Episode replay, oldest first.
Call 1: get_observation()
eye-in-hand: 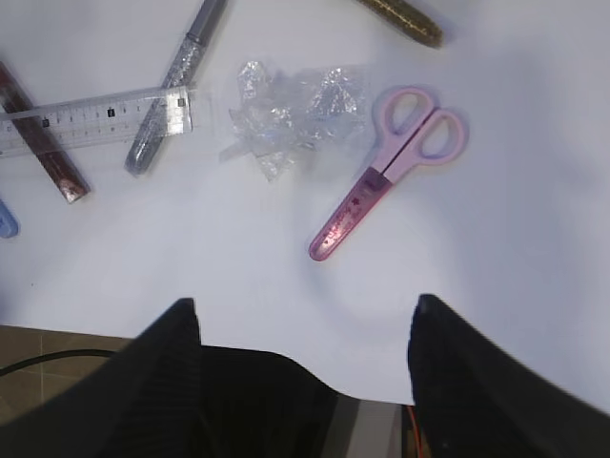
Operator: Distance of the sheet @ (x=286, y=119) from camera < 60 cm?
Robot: yes
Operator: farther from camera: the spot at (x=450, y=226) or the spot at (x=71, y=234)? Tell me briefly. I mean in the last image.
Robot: Farther: the spot at (x=71, y=234)
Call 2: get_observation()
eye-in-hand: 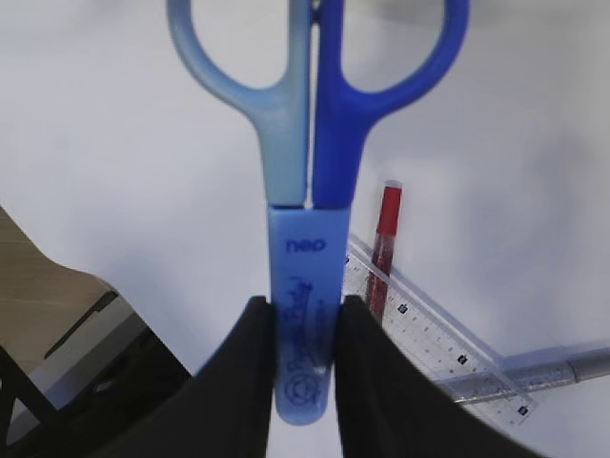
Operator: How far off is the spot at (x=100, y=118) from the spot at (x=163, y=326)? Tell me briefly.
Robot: Best guess: 16.1 cm.
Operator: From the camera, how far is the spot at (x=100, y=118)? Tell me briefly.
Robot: It's 34.9 cm away.
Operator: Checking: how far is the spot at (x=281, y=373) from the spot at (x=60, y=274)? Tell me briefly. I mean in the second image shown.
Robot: Best guess: 118.8 cm.
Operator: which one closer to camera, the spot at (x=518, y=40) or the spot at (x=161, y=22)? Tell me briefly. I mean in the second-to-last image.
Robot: The spot at (x=518, y=40).
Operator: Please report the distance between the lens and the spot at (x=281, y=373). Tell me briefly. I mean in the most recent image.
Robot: 11.9 cm or so.
